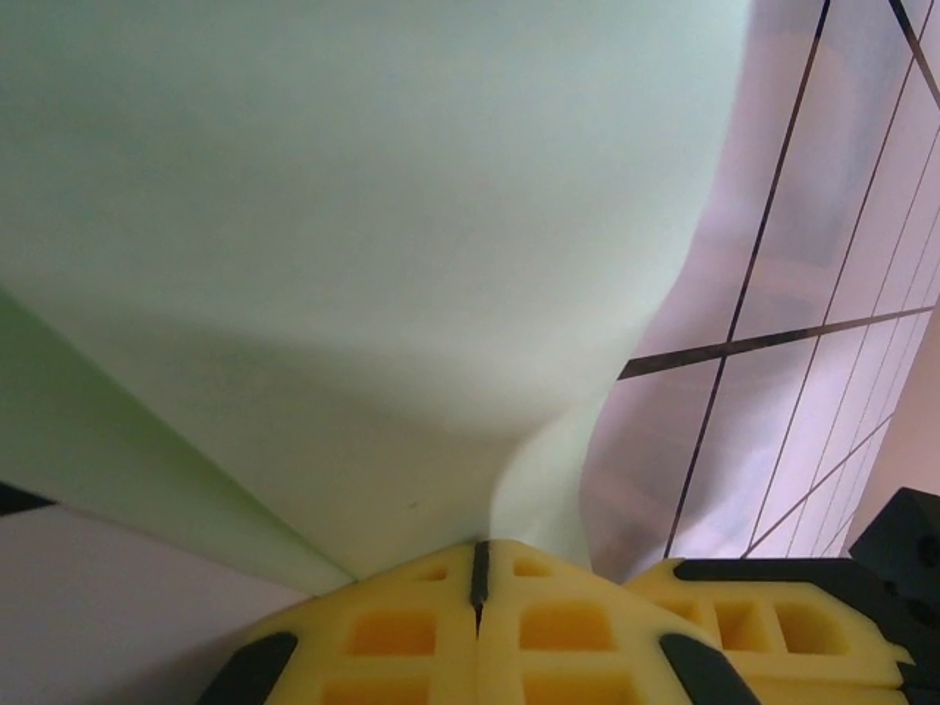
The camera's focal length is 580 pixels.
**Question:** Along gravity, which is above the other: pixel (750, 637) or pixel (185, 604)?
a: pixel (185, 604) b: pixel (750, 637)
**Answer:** b

